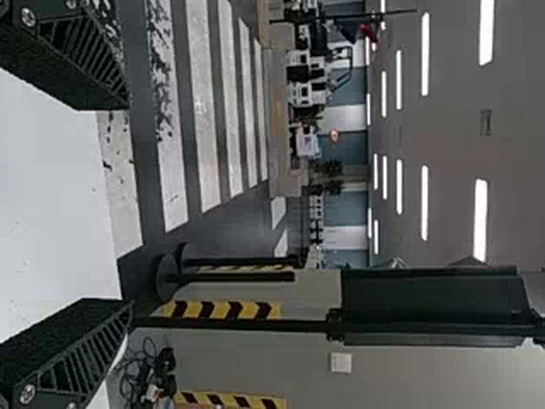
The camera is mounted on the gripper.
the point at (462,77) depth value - 4435 millimetres.
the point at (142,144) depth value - 2258 millimetres.
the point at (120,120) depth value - 2025 millimetres.
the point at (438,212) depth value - 5481 millimetres.
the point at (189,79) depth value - 3040 millimetres.
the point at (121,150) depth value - 2030 millimetres.
